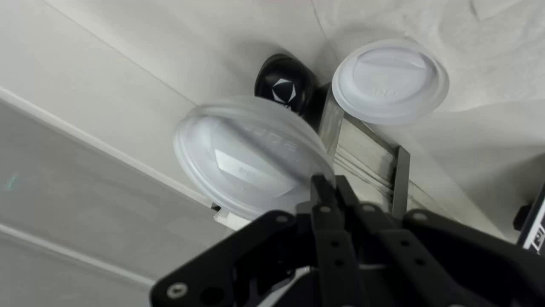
the small round white plastic plate located at (251,166) or the surface at (261,56) nearer to camera
the small round white plastic plate located at (251,166)
I want to know how far the surface at (414,201) is from the camera.
16 in
From the camera's point of view, is the white emblem located at (281,81) more than 15 in away? (Y/N)
N
Distance between the small round white plastic plate located at (251,166) and the white emblem located at (281,81) please
4 in
Roughly how far is the surface at (82,152) from the surface at (500,19) in the actual scene?
14 in
Can you tell me which is farther away, the surface at (500,19) or the surface at (82,152)?
the surface at (82,152)
